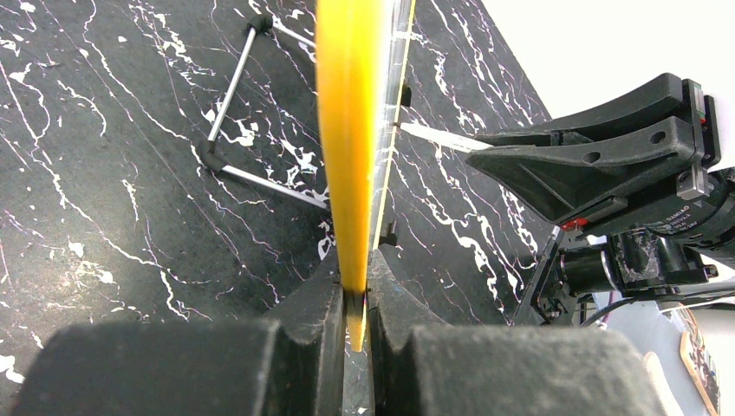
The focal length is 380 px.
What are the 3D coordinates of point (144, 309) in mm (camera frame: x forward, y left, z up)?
(217, 126, -57)

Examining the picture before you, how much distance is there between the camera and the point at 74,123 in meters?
0.22

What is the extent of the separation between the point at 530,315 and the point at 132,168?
43.2cm

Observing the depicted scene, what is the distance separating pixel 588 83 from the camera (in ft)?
2.01

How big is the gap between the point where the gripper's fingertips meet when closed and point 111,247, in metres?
0.16

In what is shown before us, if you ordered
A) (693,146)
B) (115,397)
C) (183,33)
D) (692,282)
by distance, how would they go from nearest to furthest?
(115,397) → (693,146) → (183,33) → (692,282)

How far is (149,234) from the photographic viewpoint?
0.23 metres

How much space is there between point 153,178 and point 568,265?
49.2cm

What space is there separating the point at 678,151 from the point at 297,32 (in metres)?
0.31

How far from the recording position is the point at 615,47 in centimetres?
56.6

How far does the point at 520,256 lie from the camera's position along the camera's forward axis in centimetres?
47.0

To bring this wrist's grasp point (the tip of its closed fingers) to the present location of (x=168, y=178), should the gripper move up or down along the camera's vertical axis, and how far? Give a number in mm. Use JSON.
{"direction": "up", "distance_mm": 40}

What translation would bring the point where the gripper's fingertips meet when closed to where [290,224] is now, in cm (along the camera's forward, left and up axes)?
(14.1, 5.2, 0.8)

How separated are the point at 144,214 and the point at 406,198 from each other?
0.23 meters

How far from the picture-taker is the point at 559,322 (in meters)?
0.47

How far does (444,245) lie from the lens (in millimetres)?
389

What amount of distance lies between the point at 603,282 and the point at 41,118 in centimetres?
56.7

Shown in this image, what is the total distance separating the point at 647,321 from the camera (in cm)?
64.5

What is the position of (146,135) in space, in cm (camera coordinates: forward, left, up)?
(24.5, 14.1, 5.0)

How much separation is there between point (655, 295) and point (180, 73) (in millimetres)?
515

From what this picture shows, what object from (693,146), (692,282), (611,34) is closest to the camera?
(693,146)

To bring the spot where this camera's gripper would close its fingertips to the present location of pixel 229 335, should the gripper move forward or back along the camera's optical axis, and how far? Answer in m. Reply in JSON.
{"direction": "back", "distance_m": 0.117}

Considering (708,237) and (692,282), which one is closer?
(708,237)

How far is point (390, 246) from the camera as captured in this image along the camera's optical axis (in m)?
0.34

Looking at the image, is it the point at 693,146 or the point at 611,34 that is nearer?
the point at 693,146

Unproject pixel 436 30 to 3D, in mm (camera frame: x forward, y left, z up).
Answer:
(503, -102, 244)

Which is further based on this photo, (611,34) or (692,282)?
(611,34)
